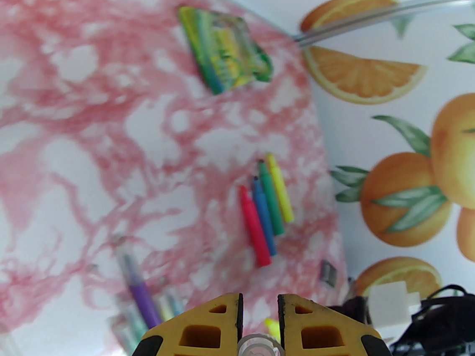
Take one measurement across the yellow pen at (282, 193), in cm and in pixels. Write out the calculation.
Actual size ≈ 11.5 cm
Opposite edges: (270, 153), (290, 221)
Size in pixels = √((290 - 270)² + (221 - 153)²) = 71 px
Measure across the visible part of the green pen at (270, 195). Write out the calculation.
Actual size ≈ 11.6 cm
Opposite edges: (261, 160), (280, 234)
Size in pixels = √((280 - 261)² + (234 - 160)²) = 76 px
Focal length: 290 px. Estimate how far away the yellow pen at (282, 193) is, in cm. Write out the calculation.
Distance = focal length × actual size / size in pixels = 290 × 11.5 / 71 = 47.0 cm
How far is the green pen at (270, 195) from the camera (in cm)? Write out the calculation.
Distance = focal length × actual size / size in pixels = 290 × 11.6 / 76 = 44.3 cm
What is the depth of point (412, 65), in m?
0.63
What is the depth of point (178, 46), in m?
0.32
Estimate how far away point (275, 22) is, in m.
0.63
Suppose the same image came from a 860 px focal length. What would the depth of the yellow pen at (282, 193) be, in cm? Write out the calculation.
Distance = focal length × actual size / size in pixels = 860 × 11.5 / 71 = 139.3 cm
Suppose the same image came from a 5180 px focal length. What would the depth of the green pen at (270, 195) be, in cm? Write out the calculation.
Distance = focal length × actual size / size in pixels = 5180 × 11.6 / 76 = 790.6 cm
